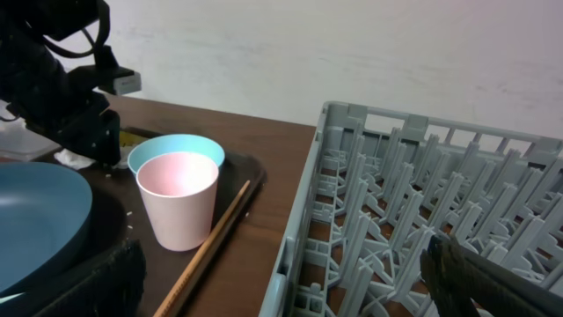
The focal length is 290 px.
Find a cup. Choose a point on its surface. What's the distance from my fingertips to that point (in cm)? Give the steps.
Where the fingertips would meet: at (278, 262), depth ≈ 9.5 cm
Cup: at (177, 175), depth ≈ 30.3 cm
Forward = object depth - fingertip depth = 30.3 - 9.5 = 20.8 cm
Right of the fingertips ≈ -10.8 cm
Down from the fingertips ≈ -1.5 cm
Straight-line distance = √(forward² + right² + down²) = √(20.8² + (-10.8)² + (-1.5)²) = 23.5 cm
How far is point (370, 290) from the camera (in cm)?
26.8
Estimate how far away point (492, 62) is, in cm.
50.6
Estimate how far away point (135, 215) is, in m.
0.331
